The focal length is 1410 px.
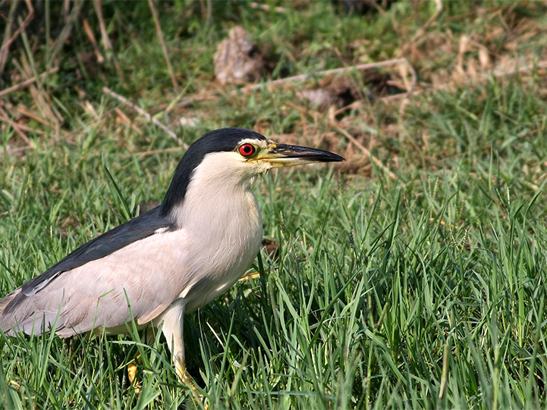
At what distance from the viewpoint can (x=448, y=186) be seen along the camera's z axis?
338 inches

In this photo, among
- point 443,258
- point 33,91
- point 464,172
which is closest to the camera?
point 443,258

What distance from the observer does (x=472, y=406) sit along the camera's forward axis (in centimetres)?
499

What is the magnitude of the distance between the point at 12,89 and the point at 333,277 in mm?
6072

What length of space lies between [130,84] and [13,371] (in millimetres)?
6943

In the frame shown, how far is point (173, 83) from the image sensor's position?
12.7 metres

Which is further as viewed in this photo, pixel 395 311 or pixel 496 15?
pixel 496 15

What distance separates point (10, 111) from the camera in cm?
1176

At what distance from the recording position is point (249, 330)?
20.7ft

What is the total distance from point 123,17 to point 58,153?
155 inches

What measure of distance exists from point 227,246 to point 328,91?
5881 mm

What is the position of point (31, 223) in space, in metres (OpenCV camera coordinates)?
(-1.42, 0.11, 8.27)

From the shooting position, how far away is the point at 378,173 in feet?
29.4

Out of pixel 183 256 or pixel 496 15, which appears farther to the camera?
pixel 496 15

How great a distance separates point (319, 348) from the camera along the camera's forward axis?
541 centimetres

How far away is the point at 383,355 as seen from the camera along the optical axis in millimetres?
5524

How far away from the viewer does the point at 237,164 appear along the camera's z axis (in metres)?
6.30

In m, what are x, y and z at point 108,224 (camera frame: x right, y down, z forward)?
(-0.95, 0.11, 8.12)

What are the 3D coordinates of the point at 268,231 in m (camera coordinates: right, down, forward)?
(-0.03, 0.16, 8.47)

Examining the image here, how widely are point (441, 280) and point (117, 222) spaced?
2.70 meters

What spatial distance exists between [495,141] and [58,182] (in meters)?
3.16

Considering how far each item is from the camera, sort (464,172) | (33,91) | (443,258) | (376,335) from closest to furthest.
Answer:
1. (376,335)
2. (443,258)
3. (464,172)
4. (33,91)

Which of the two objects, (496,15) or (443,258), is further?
(496,15)
